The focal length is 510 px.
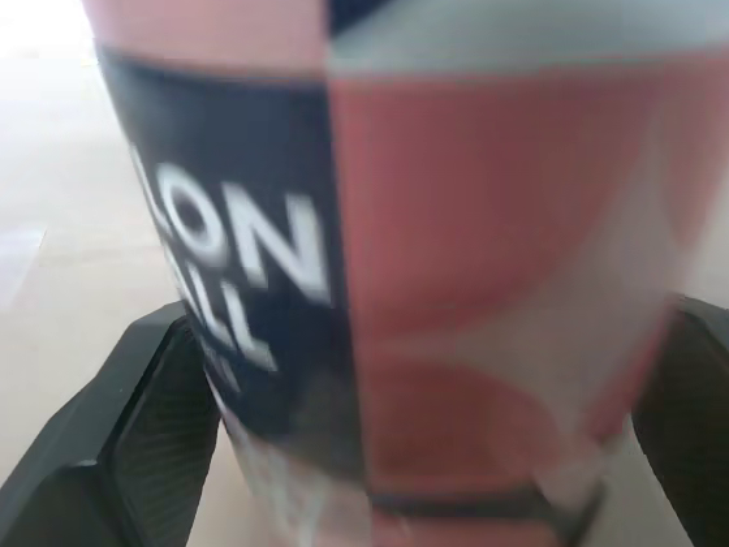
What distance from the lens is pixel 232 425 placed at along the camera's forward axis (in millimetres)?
61

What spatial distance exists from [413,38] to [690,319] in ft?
0.182

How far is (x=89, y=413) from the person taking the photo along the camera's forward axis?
0.190 ft

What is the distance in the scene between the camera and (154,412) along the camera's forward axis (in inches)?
2.46

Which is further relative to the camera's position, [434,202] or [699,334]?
[699,334]

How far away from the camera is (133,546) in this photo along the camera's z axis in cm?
5.9

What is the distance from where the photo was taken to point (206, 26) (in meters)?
0.041

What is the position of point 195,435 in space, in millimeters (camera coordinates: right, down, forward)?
(-24, 23, 72)

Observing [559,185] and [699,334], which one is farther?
[699,334]

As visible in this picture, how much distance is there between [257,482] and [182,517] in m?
0.013

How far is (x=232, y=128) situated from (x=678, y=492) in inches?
2.88

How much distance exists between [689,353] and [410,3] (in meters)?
0.059

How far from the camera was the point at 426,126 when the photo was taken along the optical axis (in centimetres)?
4.2

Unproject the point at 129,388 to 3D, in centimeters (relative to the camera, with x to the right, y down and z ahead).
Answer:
(-2.8, 1.4, 6.1)

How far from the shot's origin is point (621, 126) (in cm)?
5.3

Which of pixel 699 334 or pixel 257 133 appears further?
pixel 699 334

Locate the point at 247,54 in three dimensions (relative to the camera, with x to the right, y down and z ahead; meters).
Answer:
(-0.009, -0.017, 0.041)

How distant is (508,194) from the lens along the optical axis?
0.045 metres

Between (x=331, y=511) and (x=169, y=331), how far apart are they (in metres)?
0.031

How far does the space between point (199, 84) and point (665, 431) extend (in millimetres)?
74

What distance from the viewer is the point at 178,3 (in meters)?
0.042
